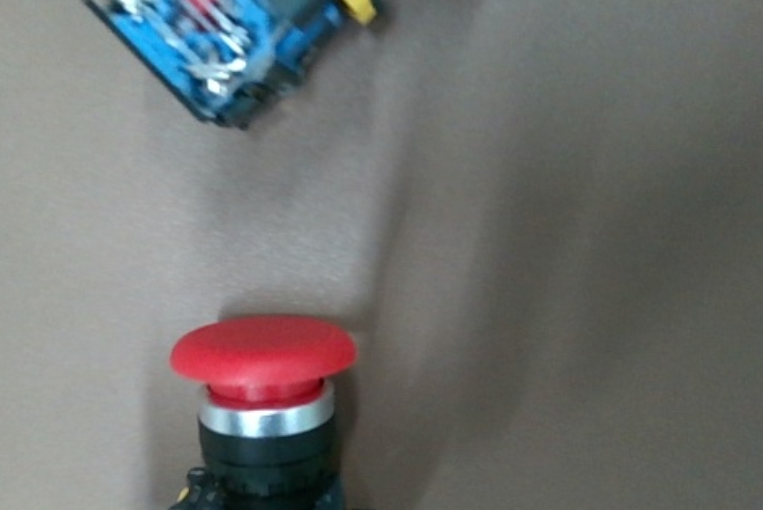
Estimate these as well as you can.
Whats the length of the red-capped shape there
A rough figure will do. 4 cm.
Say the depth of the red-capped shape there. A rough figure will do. 12 cm.
